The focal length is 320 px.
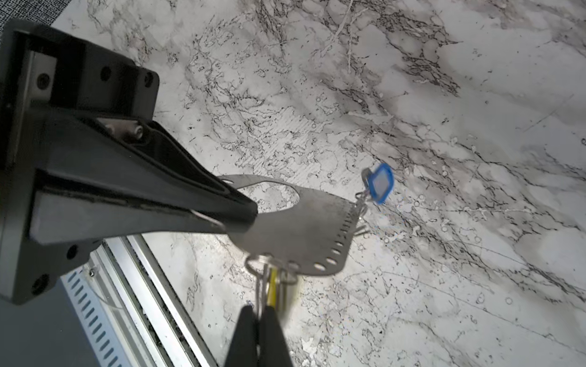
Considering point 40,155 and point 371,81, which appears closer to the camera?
point 40,155

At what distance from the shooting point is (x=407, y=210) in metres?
0.348

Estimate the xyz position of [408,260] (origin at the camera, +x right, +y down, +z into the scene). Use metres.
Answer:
(0.114, 0.070, 0.344)

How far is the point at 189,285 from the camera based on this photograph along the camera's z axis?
39.3cm

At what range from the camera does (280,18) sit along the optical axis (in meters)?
0.397

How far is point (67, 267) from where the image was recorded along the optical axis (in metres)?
0.141

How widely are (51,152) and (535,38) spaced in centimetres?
42.3

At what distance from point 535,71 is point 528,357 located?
24.9 cm

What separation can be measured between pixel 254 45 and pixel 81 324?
422 millimetres

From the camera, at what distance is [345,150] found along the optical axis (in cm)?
36.6

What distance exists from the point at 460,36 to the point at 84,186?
1.254 feet

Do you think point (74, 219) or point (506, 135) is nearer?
point (74, 219)

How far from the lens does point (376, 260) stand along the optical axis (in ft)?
1.151

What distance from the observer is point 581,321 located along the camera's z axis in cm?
31.3

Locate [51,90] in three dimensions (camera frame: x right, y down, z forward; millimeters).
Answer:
(-101, -36, 118)

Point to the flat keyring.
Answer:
[312,227]

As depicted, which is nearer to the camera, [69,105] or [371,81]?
[69,105]

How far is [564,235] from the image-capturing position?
0.319 meters
